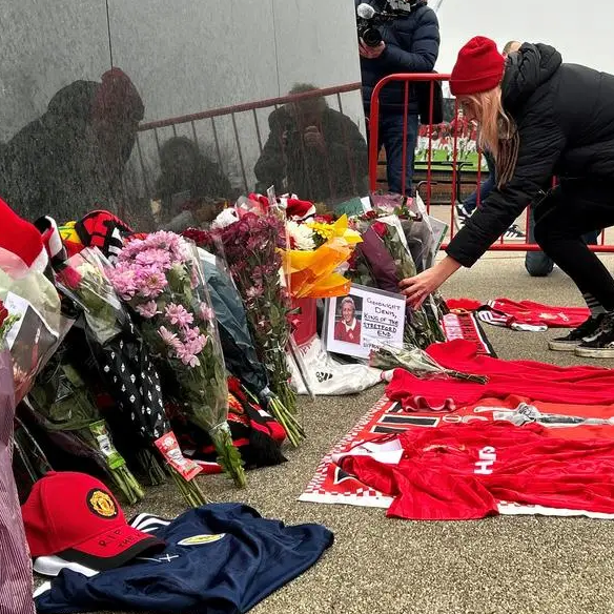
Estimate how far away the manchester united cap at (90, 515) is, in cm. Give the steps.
Opposite edges: (22, 520), (161, 542)
Actual size ≈ 32.8 cm
Size in the image = √((161 - 22)² + (542 - 520)²) = 141 px
Focal length ≈ 1070 px
Distance from the camera = focal length × actual size / size in the image = 1070 × 32.8 / 141 = 248.9 cm
